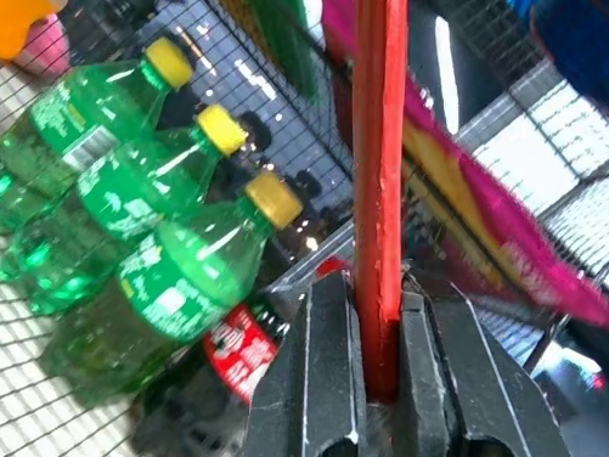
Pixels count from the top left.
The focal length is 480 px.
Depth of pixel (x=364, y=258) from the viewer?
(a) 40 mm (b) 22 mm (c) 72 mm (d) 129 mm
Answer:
(c) 72 mm
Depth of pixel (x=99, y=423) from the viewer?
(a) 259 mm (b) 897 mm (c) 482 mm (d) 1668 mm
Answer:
(a) 259 mm
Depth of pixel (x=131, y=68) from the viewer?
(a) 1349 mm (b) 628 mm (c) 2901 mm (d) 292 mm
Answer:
(d) 292 mm
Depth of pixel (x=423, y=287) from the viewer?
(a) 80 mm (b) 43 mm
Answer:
(a) 80 mm
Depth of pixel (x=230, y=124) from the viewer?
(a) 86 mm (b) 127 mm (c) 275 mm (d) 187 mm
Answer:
(c) 275 mm
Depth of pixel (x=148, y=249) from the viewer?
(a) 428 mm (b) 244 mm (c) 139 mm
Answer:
(b) 244 mm
